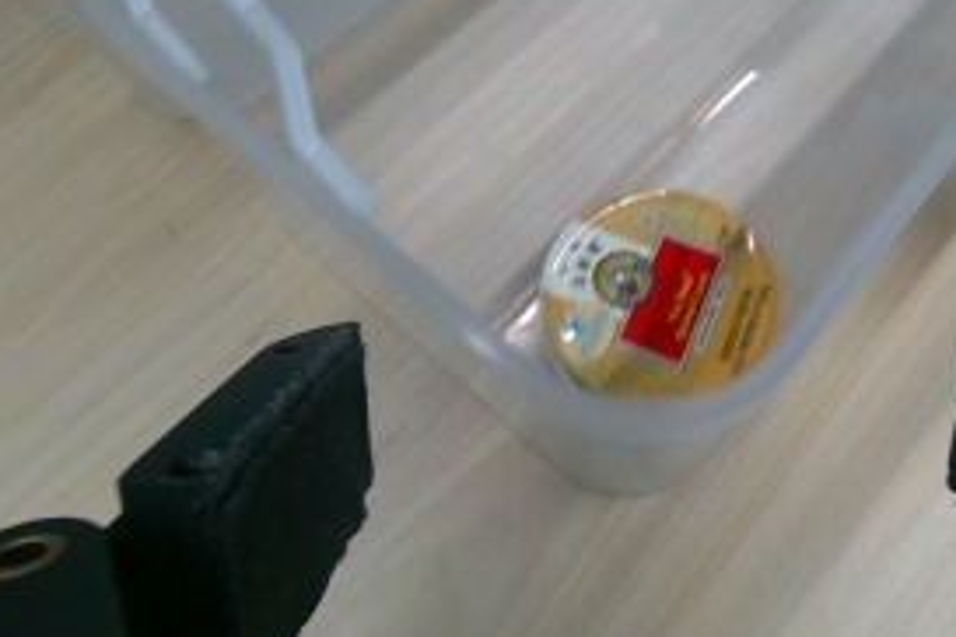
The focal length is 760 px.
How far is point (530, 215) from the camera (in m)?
0.259
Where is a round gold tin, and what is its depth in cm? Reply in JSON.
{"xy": [660, 288], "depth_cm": 21.8}
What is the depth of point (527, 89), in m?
0.280
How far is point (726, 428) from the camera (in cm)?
23.0
